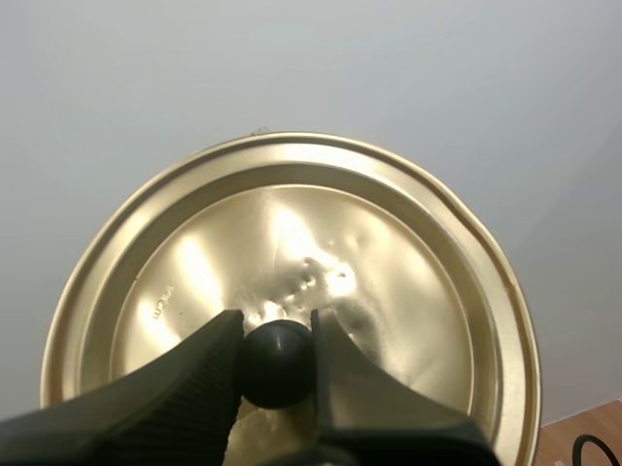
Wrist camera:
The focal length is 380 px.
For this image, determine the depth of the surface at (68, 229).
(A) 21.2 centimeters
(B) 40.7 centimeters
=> B
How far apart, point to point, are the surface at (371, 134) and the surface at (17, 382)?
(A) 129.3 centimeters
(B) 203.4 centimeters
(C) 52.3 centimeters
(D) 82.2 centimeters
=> C
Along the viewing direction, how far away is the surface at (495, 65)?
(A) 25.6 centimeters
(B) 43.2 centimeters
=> B
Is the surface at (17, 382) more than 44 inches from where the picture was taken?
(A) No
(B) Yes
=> A
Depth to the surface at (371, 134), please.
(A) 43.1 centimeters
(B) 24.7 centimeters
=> A
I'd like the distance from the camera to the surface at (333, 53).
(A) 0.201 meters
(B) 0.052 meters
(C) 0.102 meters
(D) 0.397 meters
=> D
